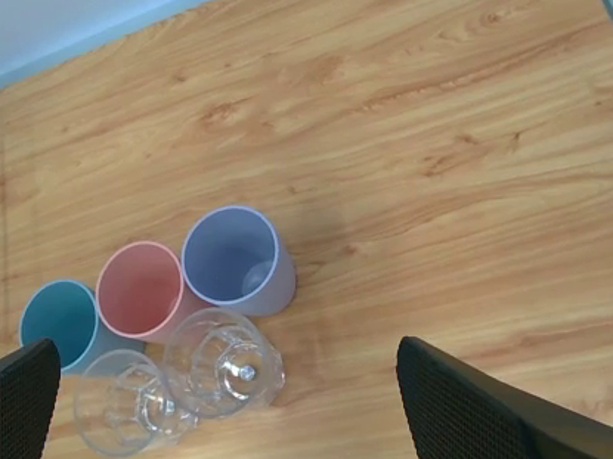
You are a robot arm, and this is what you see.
If the gripper pulled the blue cup at column 58, row 315 sideways toward itself, which way would the blue cup at column 58, row 315 slide, right or left, from the camera's view?
(a) left
(b) right
Answer:
b
If a plan requires the blue cup at column 58, row 315 to be right of the gripper in the camera view, is that requirement met?
(a) yes
(b) no
Answer:
b
Is the left half of the image free of the pink cup at column 144, row 295?
(a) yes
(b) no
Answer:
b
